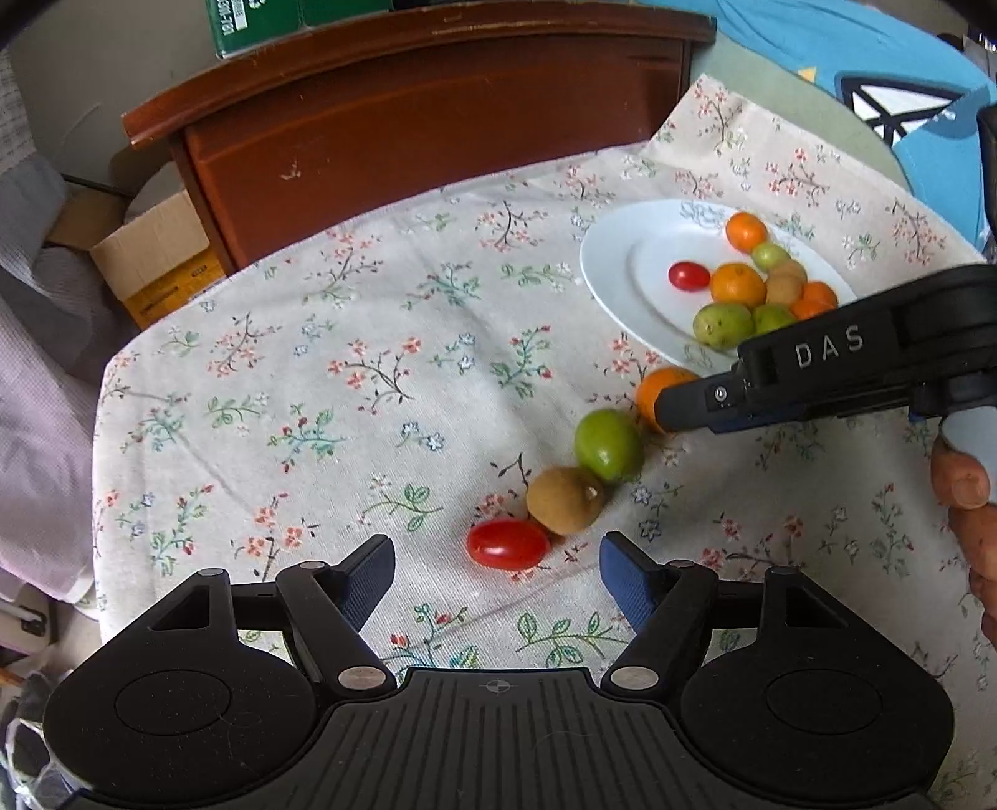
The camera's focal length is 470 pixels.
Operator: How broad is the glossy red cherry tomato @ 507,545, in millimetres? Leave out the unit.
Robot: 20
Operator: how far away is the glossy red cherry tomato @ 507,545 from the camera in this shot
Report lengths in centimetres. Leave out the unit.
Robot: 17.1
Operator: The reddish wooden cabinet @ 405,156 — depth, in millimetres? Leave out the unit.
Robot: 303
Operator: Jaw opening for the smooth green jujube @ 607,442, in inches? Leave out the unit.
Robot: 1.2
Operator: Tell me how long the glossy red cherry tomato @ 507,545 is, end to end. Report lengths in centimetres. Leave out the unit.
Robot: 3.3
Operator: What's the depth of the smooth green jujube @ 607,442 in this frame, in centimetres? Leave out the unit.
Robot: 18.5
